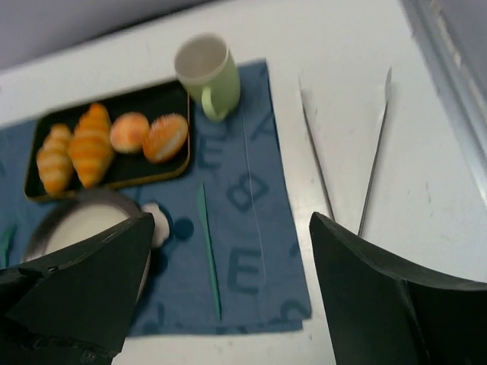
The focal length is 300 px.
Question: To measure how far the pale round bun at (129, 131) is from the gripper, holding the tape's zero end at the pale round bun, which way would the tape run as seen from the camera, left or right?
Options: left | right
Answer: right

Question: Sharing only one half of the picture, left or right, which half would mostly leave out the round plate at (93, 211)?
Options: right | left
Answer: right

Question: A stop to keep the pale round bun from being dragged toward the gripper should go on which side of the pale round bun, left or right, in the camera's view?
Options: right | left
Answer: right

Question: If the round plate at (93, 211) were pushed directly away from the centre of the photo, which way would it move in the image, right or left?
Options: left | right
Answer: left

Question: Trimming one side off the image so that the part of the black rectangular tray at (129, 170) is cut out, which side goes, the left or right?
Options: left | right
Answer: left

